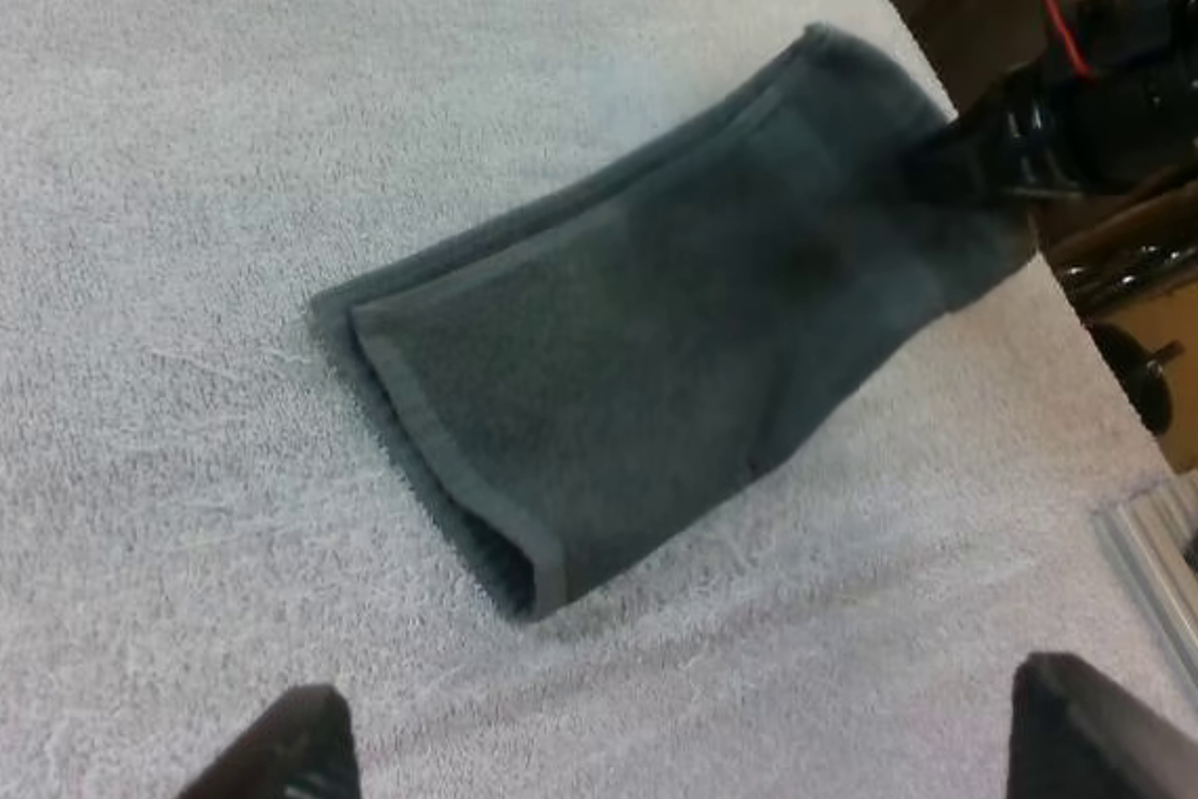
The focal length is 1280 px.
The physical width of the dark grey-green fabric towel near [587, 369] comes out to 13 cm.
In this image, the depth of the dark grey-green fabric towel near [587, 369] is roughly 43 cm.
